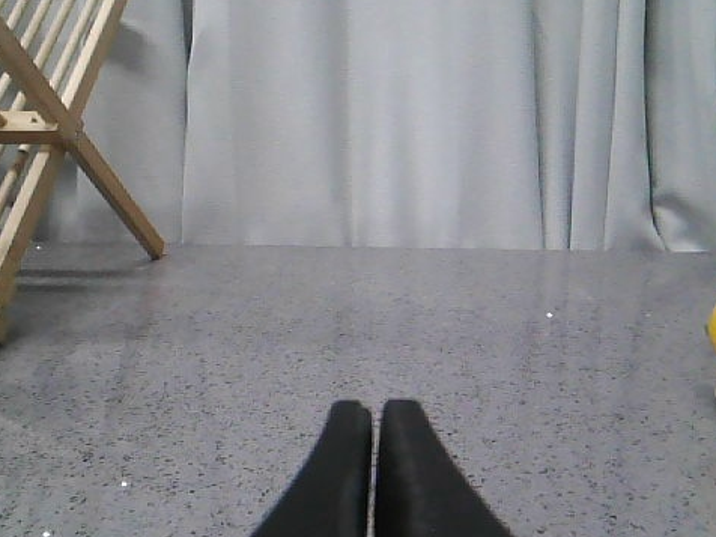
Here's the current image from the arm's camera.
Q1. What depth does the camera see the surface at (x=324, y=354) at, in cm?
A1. 49.3 cm

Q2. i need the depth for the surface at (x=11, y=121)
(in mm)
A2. 552 mm

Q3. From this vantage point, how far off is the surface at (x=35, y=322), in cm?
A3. 56.3 cm

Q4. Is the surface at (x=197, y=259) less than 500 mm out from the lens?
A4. nope

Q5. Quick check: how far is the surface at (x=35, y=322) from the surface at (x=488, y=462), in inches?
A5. 14.5 in

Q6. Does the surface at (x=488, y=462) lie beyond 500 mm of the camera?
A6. nope

